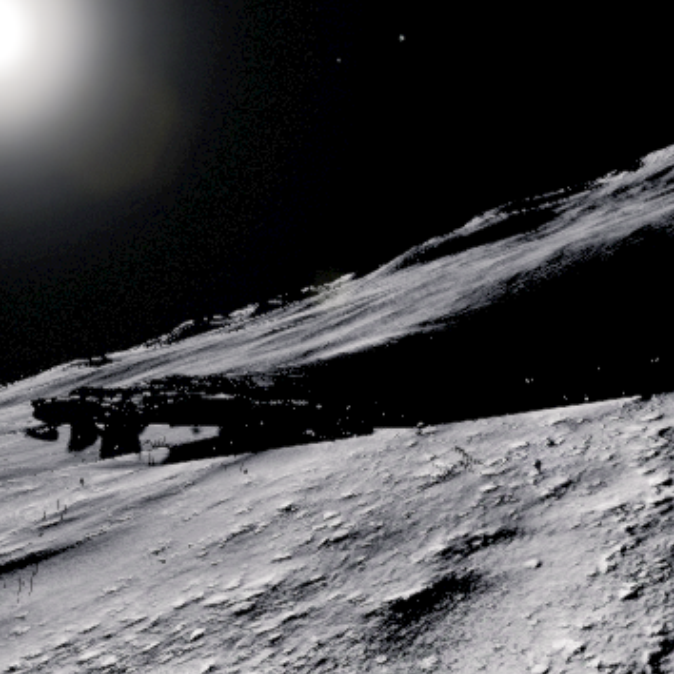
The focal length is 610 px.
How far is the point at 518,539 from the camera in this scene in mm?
1926

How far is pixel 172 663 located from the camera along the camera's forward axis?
6.07 feet

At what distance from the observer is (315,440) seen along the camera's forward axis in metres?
10.5

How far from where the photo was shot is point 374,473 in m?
3.26

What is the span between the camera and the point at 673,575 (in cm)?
140

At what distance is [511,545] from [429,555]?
295 millimetres

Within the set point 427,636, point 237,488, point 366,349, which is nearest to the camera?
point 427,636

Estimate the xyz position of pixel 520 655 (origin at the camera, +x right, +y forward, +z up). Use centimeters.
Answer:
(41, 129, -72)

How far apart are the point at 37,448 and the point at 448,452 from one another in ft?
42.9

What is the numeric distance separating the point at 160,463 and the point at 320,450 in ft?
18.7

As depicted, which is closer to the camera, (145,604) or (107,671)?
(107,671)

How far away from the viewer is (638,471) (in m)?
2.20

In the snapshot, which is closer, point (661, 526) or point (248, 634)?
point (661, 526)

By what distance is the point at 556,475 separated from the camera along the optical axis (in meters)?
2.44

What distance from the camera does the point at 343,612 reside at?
1.81m

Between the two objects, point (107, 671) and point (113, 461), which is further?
point (113, 461)

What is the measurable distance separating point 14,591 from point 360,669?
2325mm

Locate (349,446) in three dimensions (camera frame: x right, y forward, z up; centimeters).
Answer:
(10, 403, -75)

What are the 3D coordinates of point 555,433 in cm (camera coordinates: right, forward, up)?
(113, 300, -51)

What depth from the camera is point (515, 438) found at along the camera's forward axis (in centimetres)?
311

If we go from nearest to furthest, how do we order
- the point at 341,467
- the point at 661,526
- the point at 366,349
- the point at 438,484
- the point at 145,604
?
the point at 661,526 < the point at 145,604 < the point at 438,484 < the point at 341,467 < the point at 366,349

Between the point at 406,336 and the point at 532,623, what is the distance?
2539 inches

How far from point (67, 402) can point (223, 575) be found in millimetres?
17366
